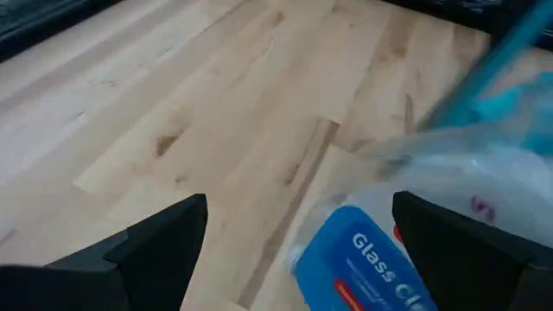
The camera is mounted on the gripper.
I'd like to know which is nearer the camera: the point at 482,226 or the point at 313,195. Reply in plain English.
For the point at 482,226 versus the point at 313,195, closer to the camera is the point at 482,226.
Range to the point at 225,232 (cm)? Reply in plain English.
The range from the camera to the point at 225,232 is 21.7 centimeters.
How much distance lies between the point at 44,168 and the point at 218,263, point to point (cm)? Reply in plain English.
The segment joining the point at 44,168 and the point at 218,263 has a length of 17.1 centimeters.
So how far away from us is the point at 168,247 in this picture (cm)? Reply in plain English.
By my estimate, the point at 168,247 is 7.6 centimeters from the camera.
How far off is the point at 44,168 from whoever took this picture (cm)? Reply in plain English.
The camera is separated from the point at 44,168 by 23.4 centimeters.
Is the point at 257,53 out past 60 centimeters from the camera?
nope
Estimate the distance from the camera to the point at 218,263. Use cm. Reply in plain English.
The range from the camera to the point at 218,263 is 20.3 centimeters.
